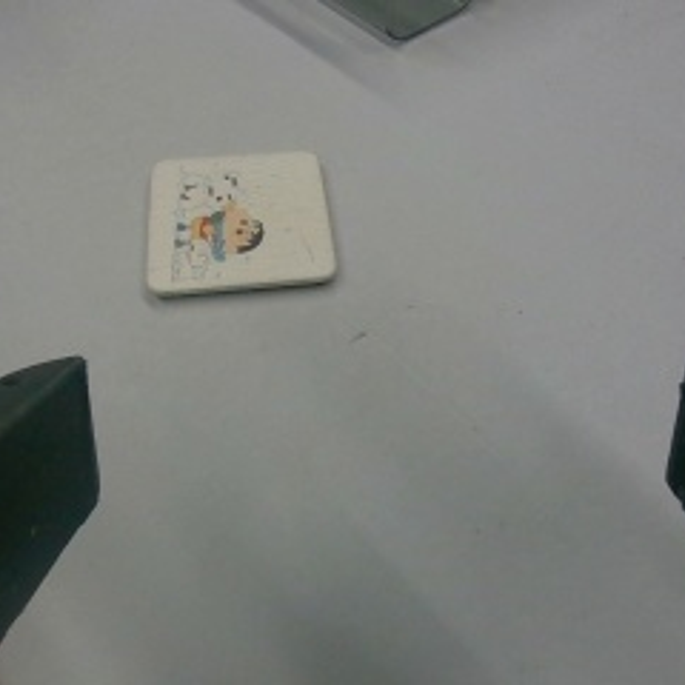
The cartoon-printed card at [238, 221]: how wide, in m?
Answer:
0.057 metres, roughly.
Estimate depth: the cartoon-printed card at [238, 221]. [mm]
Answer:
I'd say 200 millimetres.
